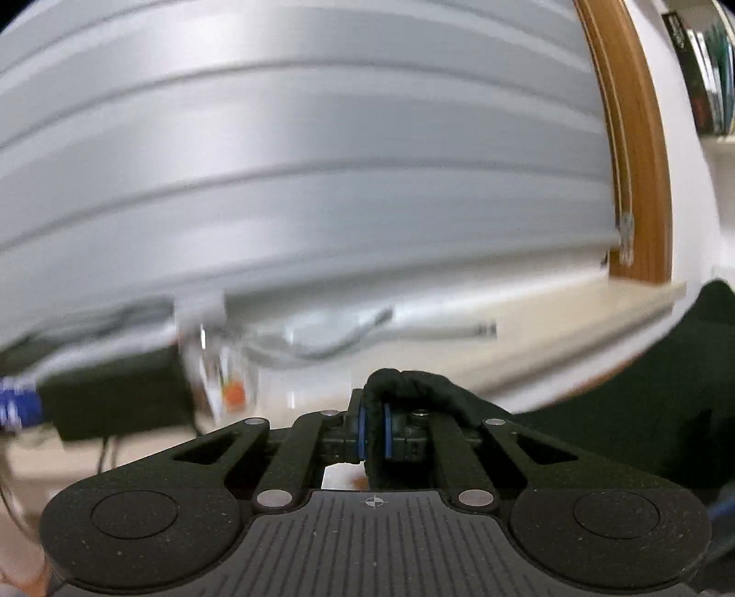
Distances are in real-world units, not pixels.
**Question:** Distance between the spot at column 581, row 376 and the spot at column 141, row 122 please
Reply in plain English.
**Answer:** roughly 60.0 cm

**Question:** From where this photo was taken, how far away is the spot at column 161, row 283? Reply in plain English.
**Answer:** Looks like 26.7 cm.

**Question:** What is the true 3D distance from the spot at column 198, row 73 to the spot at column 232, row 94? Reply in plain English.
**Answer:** That's roughly 4.5 cm.

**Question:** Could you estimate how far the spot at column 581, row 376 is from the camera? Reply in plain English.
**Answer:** 41.2 cm or so.

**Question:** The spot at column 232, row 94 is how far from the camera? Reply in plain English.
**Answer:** Roughly 25.2 cm from the viewpoint.

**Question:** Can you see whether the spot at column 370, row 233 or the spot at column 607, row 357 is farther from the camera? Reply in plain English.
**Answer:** My answer is the spot at column 607, row 357.

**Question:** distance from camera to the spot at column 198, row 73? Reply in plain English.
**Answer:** The spot at column 198, row 73 sits about 23.3 cm away.

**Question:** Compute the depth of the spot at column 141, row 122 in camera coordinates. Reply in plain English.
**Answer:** 22.6 cm or so.

